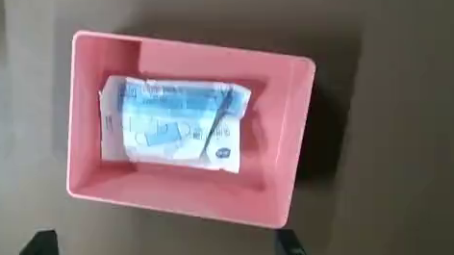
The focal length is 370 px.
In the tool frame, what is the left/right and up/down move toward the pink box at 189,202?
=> Right by 0.006 m, down by 0.141 m.
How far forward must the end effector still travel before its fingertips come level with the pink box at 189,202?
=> 0.389 m.
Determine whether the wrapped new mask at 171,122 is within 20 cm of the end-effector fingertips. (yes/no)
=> No.
